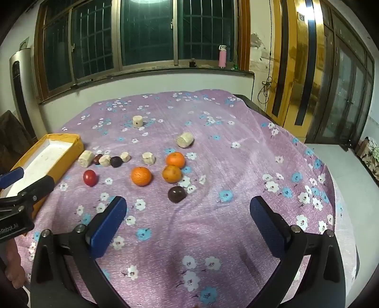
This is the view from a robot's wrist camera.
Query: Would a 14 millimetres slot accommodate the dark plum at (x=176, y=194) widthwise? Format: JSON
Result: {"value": false}
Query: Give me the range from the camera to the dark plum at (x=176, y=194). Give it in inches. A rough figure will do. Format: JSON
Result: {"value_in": 8}
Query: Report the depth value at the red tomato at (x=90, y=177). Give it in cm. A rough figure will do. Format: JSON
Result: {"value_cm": 22}
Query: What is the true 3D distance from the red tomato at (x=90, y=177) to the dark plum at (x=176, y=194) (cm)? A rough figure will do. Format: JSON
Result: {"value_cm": 17}
